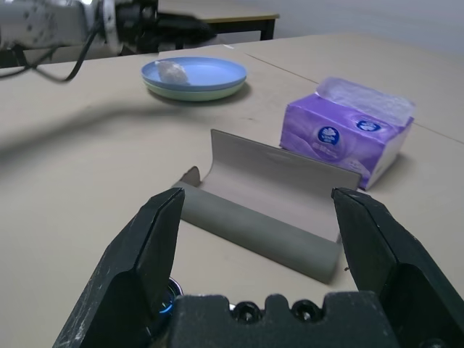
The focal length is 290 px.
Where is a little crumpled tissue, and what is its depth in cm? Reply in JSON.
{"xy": [174, 70], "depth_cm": 46.8}
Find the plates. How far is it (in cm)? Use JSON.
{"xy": [194, 76], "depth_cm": 55.9}
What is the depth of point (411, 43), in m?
1.03
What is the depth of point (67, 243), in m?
0.23
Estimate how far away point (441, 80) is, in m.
0.67
